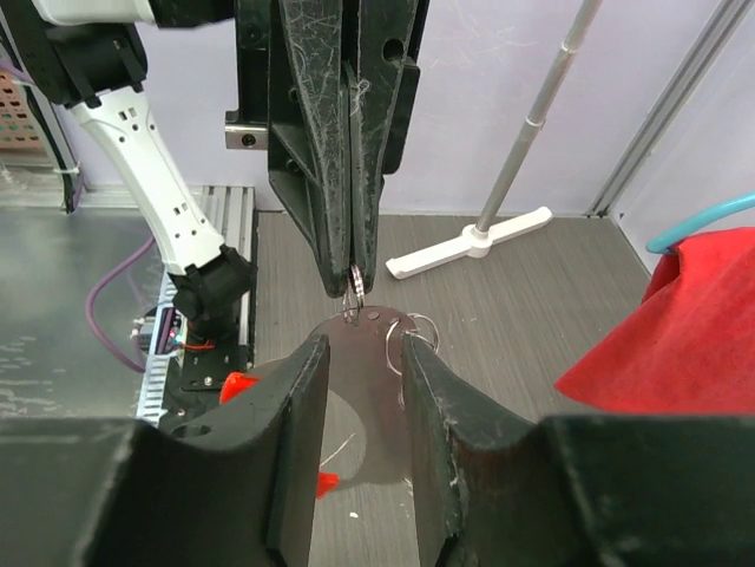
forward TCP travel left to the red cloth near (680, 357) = 13.9cm
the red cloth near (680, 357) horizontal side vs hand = right
